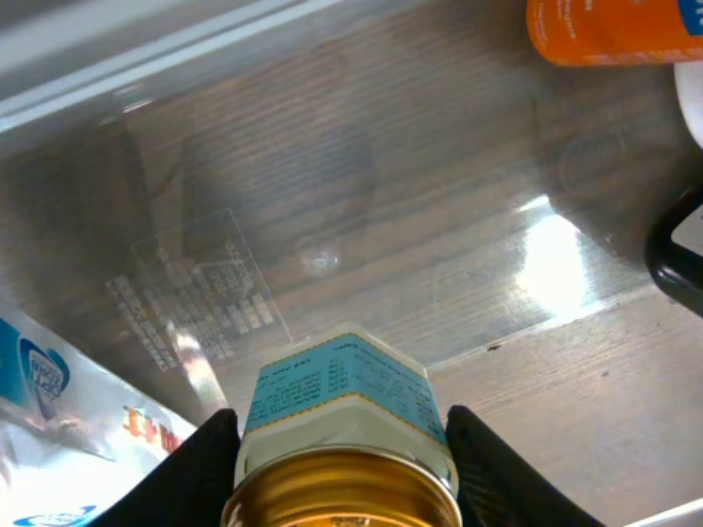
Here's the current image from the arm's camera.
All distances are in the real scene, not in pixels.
Can you estimate how far pixel column 678, row 211 is from pixel column 56, row 97? Reply in plain English.
Estimated: 17.5 cm.
Can you estimate how far pixel column 328, row 505 is from pixel column 443, row 28? Reply in plain English.
Estimated: 11.1 cm.
Can you estimate how far pixel column 216, row 135 is from pixel column 95, row 333? Reply in plain English.
Estimated: 7.0 cm.
